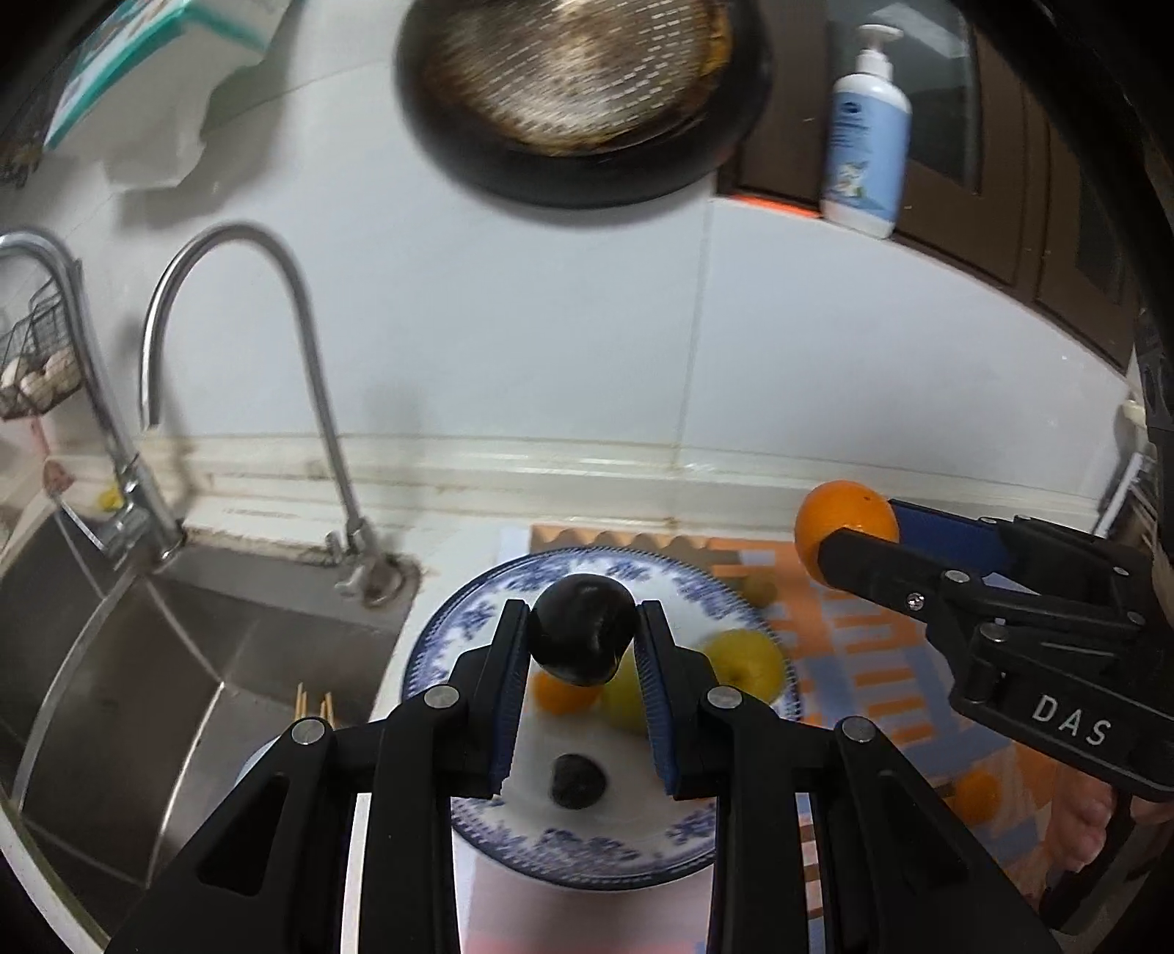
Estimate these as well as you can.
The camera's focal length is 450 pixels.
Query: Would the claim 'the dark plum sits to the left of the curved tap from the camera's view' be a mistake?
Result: yes
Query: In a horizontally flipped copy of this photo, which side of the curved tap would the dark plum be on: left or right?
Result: left
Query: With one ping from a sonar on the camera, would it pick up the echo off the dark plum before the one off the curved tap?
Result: yes
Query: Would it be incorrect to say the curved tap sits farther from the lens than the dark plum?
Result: no
